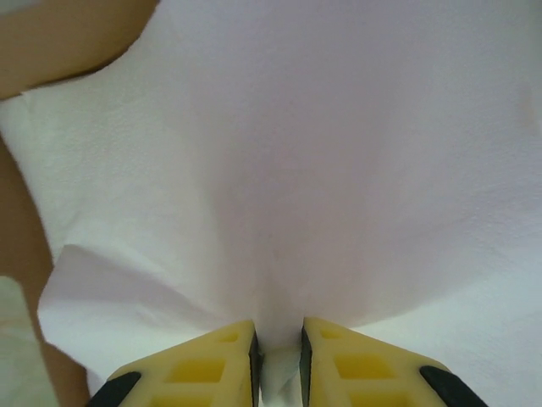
the white napkin near 296,153 further than 5 centimetres from cam
(yes/no)
yes

Depth to pixel 195,252, please. Measure in centimeters. Roughly is fine.
Seen from the camera, pixel 195,252 lies at a depth of 11 centimetres.

Which is the far one, pixel 141,334 or pixel 163,19?
Between pixel 163,19 and pixel 141,334, the one that lies farther from the camera is pixel 141,334.

How far into the scene is pixel 315,55, counting from the camera? Measure in centimeters. Roughly is fine.
Relative to the camera, pixel 315,55 sits at a depth of 10 centimetres.

How far away does pixel 174,211 sit from the point where this was shot? Measure in centimeters. Roughly is fine.
Measured from the camera, pixel 174,211 is 11 centimetres away.

Give me the range from the camera to pixel 266,242. Measure in centimeters. Roughly is fine.
The range from the camera to pixel 266,242 is 11 centimetres.

Estimate how far from the lens pixel 163,359 is. Measure in centimeters. Roughly is fine.
The depth at pixel 163,359 is 7 centimetres.

How far off is pixel 163,19 from the white napkin near 296,153? Measure in centimeters. Roughly is fine.
A string stretched from the white napkin near 296,153 to pixel 163,19 would measure 6 centimetres.

